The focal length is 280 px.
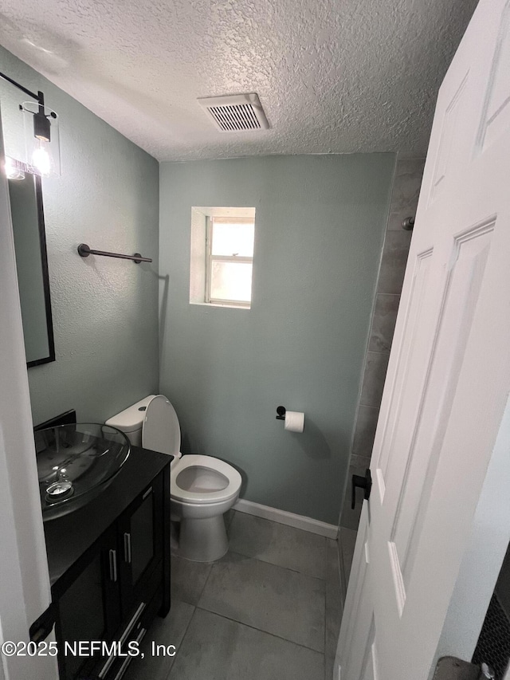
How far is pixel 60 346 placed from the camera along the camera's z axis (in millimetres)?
1244

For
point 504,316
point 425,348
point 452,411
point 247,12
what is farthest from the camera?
point 247,12

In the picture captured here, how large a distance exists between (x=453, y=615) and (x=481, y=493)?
0.59 ft

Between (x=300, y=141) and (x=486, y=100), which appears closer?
(x=486, y=100)

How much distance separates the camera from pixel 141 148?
1540 millimetres

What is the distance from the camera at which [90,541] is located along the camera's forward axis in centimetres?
85

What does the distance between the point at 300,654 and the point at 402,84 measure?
7.61ft

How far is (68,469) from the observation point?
3.68ft

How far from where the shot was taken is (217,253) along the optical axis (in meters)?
1.94

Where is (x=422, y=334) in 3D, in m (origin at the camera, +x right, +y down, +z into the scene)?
(0.38, -0.01, 0.62)

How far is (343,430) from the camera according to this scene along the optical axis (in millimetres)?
1691

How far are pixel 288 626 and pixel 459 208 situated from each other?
186 centimetres

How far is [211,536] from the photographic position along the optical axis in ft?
5.39

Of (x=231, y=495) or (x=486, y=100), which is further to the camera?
(x=231, y=495)

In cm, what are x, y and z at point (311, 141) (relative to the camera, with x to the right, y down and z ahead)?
(27, -96, 134)

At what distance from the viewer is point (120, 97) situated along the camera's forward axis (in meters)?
1.12

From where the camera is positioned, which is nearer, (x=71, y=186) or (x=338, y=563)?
(x=71, y=186)

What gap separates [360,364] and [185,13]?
154 centimetres

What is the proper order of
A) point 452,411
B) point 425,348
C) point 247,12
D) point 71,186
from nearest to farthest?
point 452,411, point 425,348, point 247,12, point 71,186

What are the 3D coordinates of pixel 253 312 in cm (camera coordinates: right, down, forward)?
(-1, -17, 170)

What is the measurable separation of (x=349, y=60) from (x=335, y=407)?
4.99 ft

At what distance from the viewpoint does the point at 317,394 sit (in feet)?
5.56

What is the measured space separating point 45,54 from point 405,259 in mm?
1639
